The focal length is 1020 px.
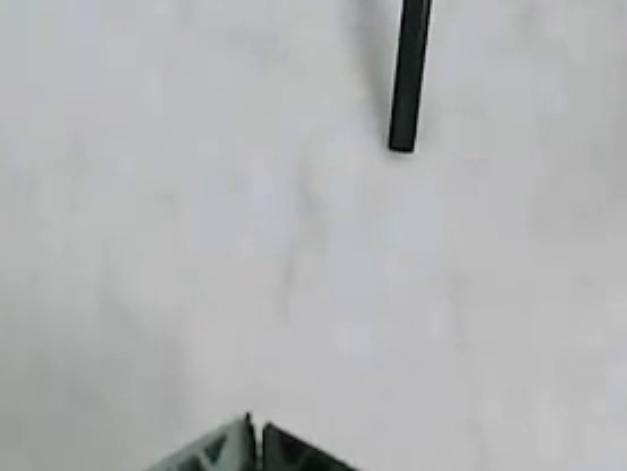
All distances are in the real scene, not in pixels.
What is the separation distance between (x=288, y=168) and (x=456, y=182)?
0.032 meters

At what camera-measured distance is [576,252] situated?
184mm

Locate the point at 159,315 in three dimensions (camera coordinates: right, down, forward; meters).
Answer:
(-0.029, 0.015, 0.194)

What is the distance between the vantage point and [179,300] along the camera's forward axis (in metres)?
0.194

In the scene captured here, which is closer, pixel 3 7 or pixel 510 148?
pixel 510 148

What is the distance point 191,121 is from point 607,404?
0.095 meters

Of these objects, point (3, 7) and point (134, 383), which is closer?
point (134, 383)

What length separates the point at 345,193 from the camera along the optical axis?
193mm

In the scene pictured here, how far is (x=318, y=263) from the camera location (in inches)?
7.52

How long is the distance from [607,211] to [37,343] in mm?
110

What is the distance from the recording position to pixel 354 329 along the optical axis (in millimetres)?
187

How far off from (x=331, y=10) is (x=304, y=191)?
0.037 meters

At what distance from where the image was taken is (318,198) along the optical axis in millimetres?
194

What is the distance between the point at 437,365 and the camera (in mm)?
183

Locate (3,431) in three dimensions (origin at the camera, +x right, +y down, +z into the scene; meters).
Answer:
(-0.059, 0.037, 0.194)

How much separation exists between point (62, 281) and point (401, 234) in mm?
66

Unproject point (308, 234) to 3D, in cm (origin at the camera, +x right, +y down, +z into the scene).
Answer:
(-0.1, 0.0, 19.3)

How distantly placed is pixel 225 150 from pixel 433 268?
0.153 ft

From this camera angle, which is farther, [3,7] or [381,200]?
[3,7]

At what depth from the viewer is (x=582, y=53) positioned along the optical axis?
0.191m

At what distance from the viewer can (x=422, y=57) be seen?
0.187 meters
